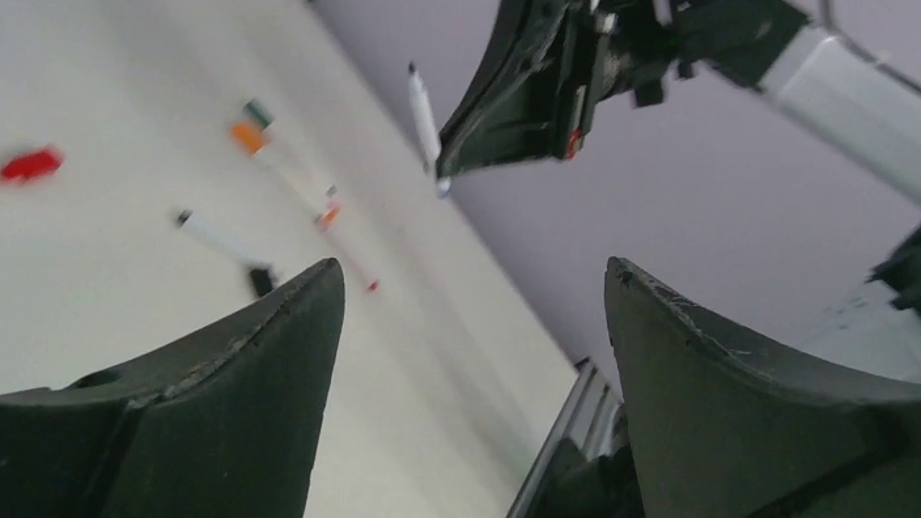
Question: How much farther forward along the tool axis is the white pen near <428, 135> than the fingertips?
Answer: 16.2 cm.

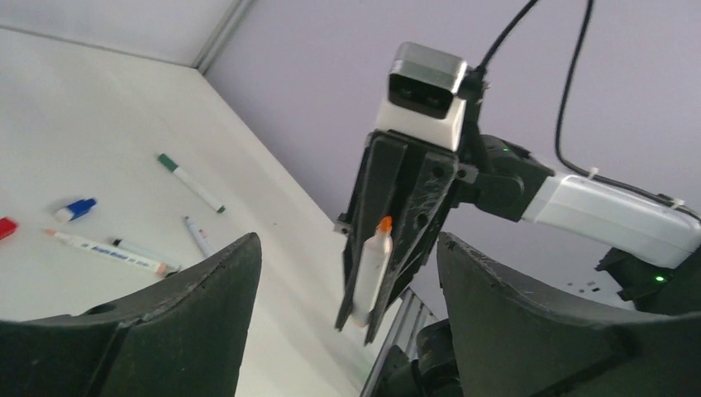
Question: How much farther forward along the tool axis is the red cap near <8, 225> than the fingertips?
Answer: 10.2 cm.

